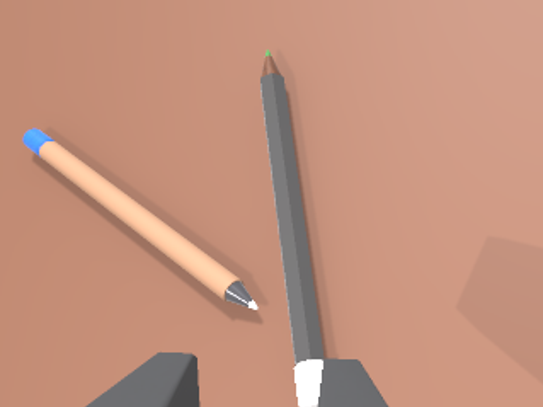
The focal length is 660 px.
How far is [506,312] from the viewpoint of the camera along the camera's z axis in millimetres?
164

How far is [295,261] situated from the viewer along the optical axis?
0.190 m

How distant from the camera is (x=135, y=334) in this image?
0.722ft

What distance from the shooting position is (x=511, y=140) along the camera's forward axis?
7.03 inches

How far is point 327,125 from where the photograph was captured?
211 millimetres

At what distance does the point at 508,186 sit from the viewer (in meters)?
0.175

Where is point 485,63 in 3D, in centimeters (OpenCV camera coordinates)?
(6.4, -4.2, 19.1)

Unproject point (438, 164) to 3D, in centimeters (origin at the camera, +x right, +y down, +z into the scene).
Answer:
(4.9, -1.1, 18.7)

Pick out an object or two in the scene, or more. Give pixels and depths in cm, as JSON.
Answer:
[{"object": "pen", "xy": [142, 220], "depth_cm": 22.5}, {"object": "pencil", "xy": [291, 237], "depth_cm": 19.3}]

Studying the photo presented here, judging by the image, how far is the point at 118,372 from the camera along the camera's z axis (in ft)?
0.716

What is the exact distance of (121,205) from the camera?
0.231 meters
